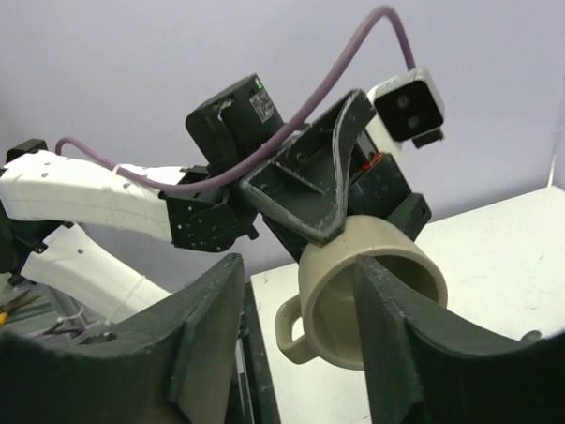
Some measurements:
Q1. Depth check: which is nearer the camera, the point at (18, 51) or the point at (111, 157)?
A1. The point at (18, 51).

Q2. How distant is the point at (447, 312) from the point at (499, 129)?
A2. 848 mm.

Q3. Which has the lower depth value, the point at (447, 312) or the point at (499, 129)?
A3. The point at (447, 312).

